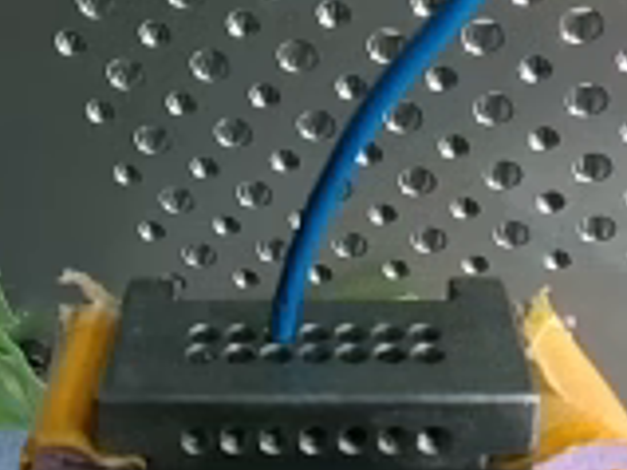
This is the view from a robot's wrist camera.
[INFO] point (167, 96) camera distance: 272 millimetres
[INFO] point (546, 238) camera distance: 292 millimetres
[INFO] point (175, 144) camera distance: 283 millimetres
